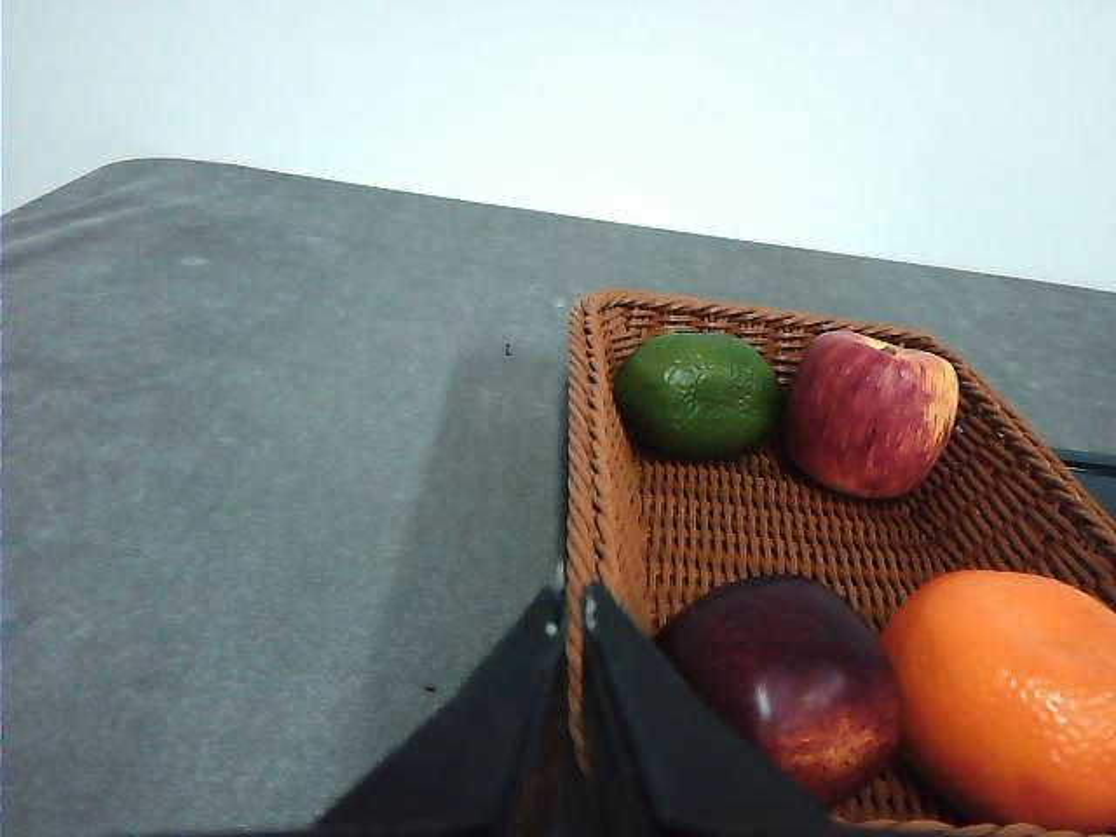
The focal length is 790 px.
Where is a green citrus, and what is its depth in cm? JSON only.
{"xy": [698, 394], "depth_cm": 35.0}
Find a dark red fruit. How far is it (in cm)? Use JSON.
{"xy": [783, 679], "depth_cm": 19.6}
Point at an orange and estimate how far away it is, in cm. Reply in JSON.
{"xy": [1013, 698], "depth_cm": 20.4}
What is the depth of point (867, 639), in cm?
21.2
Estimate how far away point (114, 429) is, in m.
0.350
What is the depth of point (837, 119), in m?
0.685
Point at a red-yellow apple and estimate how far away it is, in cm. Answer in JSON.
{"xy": [869, 408], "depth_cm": 33.2}
